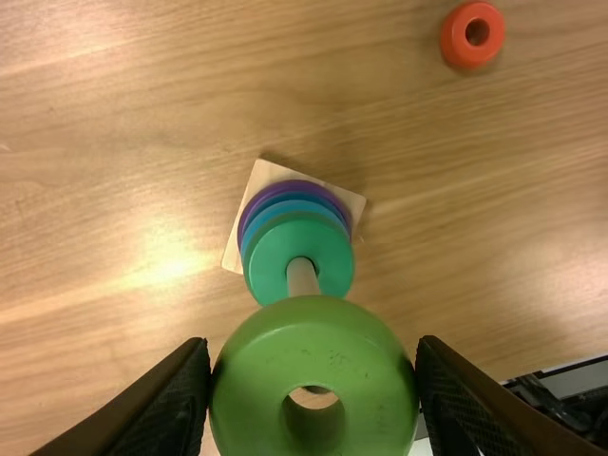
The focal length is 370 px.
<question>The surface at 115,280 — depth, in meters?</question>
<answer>0.282 meters.</answer>
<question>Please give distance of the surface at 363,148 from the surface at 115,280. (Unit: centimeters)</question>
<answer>21.3 centimeters.</answer>
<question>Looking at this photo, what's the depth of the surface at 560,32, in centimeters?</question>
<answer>27.3 centimeters.</answer>
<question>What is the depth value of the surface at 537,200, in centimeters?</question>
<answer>30.0 centimeters.</answer>
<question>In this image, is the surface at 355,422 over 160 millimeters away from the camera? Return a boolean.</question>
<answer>False</answer>
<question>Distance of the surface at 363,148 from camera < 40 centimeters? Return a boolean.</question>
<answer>True</answer>
